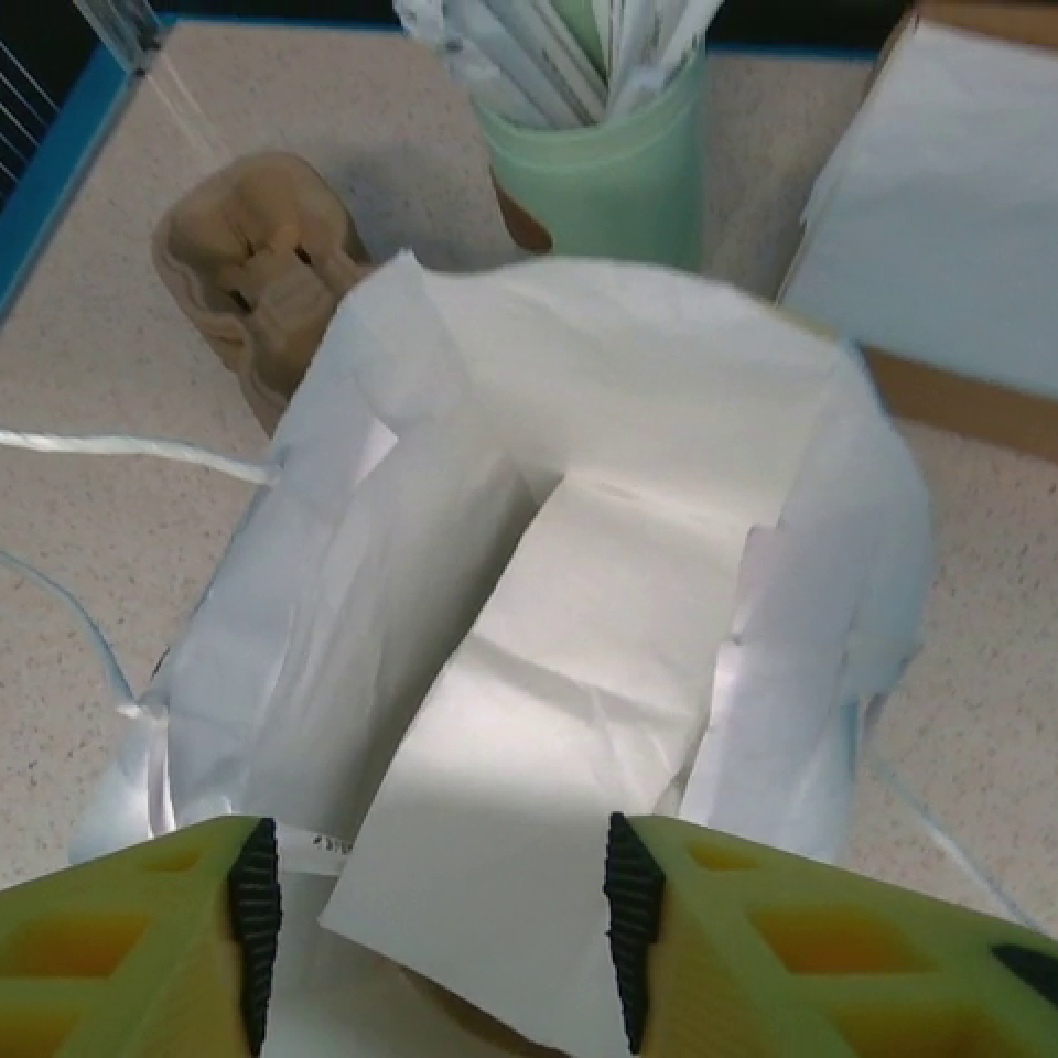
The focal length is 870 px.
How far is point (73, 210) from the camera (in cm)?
66.8
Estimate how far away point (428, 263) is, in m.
0.55
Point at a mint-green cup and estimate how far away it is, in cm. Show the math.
Location: (613, 188)
Opposite edges: (501, 208), (702, 158)
Apparent span = √((702 − 501)² + (208 − 158)²) = 207 px
Actual span ≈ 9.8 cm
Distance = focal length × actual span / apparent span = 870 × 9.8 / 207 = 41.2 cm
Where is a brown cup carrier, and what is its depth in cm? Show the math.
Location: (256, 254)
Opposite edges: (202, 330), (353, 224)
Apparent span = √((353 − 202)² + (330 − 224)²) = 184 px
Actual span ≈ 10.0 cm
Distance = focal length × actual span / apparent span = 870 × 10.0 / 184 = 47.3 cm
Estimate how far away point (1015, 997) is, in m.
0.06
